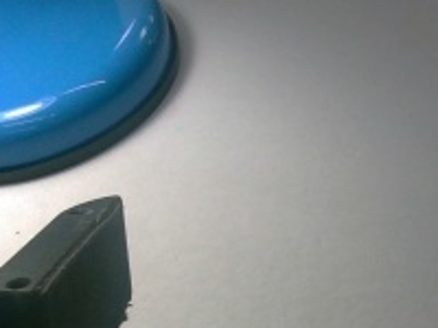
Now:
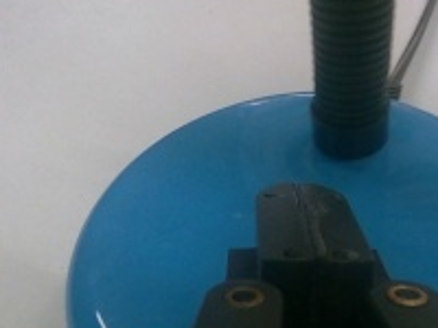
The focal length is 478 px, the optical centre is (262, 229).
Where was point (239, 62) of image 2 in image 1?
out of view
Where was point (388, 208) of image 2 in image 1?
[68, 17]
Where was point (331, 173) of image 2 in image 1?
[39, 5]
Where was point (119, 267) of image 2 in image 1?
out of view
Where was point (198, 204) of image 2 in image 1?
out of view
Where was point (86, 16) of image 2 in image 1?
out of view
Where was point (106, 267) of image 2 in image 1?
out of view
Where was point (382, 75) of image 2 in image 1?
out of view
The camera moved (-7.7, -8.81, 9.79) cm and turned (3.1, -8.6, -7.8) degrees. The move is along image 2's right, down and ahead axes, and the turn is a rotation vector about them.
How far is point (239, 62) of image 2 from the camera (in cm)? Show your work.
Match in image 1: out of view, so can't triangulate
Depth by eye: about 24.1 cm
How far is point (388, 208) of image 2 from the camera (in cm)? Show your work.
Match in image 1: (68, 17)
Lens distortion: small
With the camera's turn undone = (68, 17) rotated by (-3.1, 8.6, 7.8) degrees = (177, 38)
Parallax in x = 177 - 388 = -211 px
Pixels from centre = 177 - 262 = -85 px
Depth = (focal length * move right - pixels from centre * move ahead) / parallax = (478 * (-7.7) - (-85) * 9.79) / (-211) = (-3680.6 - (-832.15)) / (-211) = -2848.45 / (-211) = 13.5 cm
